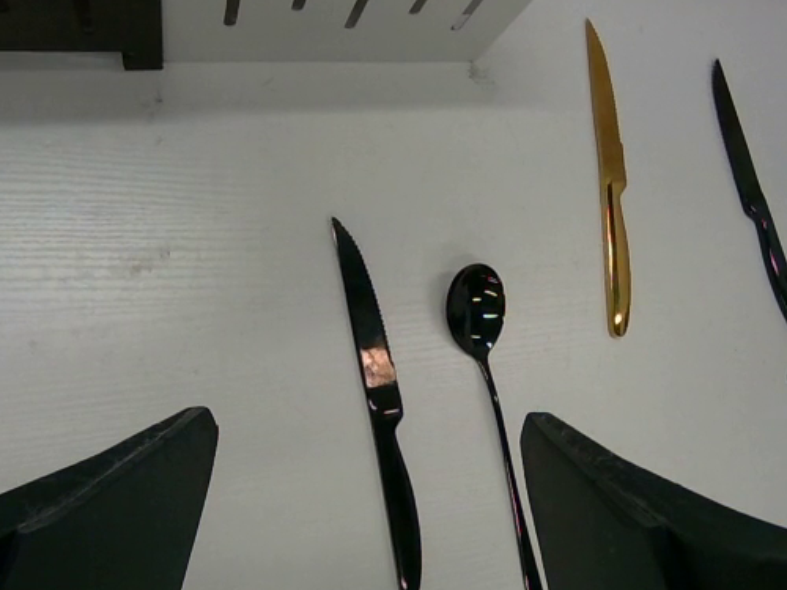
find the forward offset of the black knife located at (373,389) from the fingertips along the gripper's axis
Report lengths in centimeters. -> 11.9 centimeters
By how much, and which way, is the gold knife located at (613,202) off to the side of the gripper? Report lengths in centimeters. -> 15.1 centimeters to the right
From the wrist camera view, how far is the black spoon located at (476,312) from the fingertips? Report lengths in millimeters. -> 208 millimeters
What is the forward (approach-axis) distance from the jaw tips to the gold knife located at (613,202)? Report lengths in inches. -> 10.0 inches
